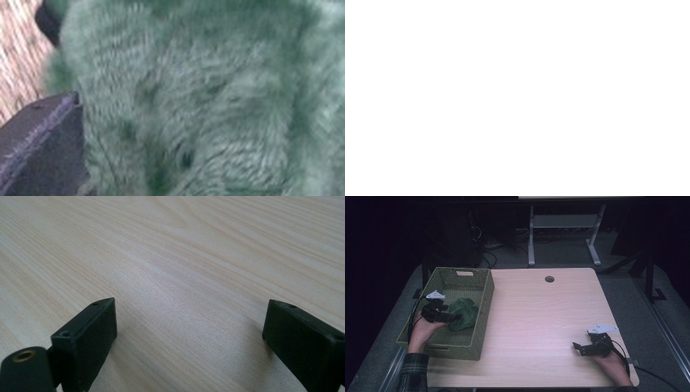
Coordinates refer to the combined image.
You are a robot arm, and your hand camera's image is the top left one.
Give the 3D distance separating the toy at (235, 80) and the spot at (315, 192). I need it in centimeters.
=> ~3.5 centimeters.
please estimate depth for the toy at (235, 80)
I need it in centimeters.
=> ~11.2 centimeters.
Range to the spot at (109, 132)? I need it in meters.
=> ~0.121 meters.
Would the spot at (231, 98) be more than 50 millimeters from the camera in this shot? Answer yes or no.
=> Yes.
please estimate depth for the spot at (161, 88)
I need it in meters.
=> ~0.118 meters.
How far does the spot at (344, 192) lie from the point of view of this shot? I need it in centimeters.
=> ~10.4 centimeters.
